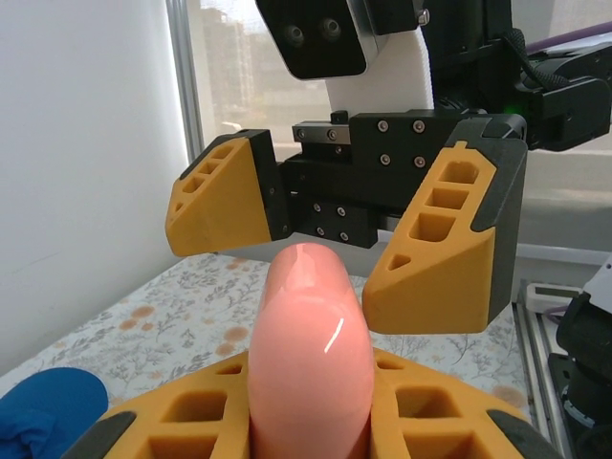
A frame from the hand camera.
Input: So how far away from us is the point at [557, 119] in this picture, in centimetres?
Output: 22.1
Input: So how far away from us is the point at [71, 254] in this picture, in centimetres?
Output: 67.6
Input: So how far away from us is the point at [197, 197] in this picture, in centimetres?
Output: 16.5
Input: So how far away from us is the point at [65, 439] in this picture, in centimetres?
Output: 41.2
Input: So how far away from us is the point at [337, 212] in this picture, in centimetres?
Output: 19.6
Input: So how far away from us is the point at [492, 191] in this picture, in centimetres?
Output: 10.5
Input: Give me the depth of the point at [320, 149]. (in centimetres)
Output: 20.1
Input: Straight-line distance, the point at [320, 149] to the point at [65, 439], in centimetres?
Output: 44.0
